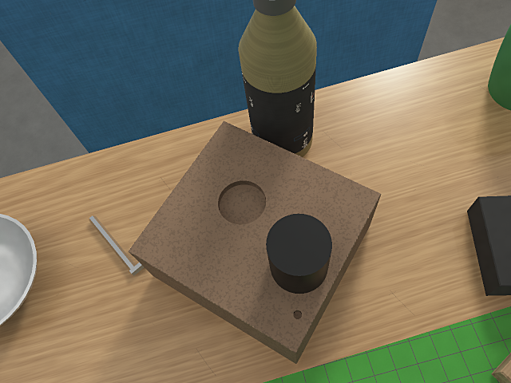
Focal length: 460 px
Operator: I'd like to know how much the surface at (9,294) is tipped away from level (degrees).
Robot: 0°
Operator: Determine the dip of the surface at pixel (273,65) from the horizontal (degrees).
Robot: 65°
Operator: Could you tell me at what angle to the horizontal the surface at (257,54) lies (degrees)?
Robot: 65°
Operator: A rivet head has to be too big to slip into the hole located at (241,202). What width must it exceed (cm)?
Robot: 3.9 cm
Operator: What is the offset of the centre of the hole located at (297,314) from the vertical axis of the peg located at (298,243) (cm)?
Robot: 3.6 cm
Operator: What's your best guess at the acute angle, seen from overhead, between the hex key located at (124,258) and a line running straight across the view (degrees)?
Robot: 48°
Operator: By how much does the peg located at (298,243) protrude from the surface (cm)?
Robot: 4.6 cm
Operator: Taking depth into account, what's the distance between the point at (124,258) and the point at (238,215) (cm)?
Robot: 12.7 cm
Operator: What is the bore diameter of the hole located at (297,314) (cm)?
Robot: 0.6 cm
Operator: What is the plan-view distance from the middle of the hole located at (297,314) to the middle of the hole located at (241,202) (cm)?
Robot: 9.8 cm
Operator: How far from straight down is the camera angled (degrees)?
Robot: 27°
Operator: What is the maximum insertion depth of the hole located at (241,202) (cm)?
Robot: 0.7 cm
